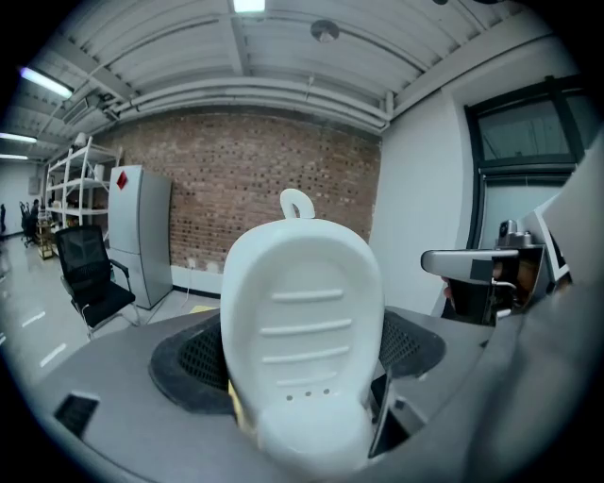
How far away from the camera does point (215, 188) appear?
4.533 feet

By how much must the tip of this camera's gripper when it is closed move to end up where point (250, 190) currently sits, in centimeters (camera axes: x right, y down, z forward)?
(-60.0, -60.6, 135.4)

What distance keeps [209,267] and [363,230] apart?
2002mm

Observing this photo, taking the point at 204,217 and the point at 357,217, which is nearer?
the point at 204,217

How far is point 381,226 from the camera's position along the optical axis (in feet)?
5.313

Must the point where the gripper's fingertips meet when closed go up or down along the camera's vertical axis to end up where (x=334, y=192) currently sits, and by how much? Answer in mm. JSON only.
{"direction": "up", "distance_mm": 622}

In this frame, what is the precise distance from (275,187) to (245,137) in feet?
2.237

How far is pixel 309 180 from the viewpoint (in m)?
1.558

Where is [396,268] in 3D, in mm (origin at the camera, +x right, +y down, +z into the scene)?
(966, 295, 1327)

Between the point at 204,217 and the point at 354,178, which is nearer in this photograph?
the point at 204,217

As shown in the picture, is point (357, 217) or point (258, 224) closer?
point (258, 224)

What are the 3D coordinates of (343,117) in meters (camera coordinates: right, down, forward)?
(0.446, -1.425, 1.317)

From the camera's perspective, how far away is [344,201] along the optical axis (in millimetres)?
1683

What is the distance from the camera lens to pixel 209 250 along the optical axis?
58.93 inches

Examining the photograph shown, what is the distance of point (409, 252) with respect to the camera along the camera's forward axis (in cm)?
119.4

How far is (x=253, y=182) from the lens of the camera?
1.453 meters

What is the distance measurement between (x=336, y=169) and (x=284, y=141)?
0.688 meters

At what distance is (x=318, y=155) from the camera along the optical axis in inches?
59.65

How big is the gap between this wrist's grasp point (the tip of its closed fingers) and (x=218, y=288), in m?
1.913

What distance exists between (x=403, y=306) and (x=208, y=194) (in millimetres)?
2363

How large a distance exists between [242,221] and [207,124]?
1.275 metres

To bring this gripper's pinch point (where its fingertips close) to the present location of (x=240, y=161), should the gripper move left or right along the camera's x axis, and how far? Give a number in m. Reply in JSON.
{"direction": "left", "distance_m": 0.715}

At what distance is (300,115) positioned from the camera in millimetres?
1383

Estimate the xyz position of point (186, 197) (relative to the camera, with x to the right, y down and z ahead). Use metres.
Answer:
(-1.356, -0.491, 1.328)

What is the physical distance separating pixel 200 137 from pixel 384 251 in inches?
99.86
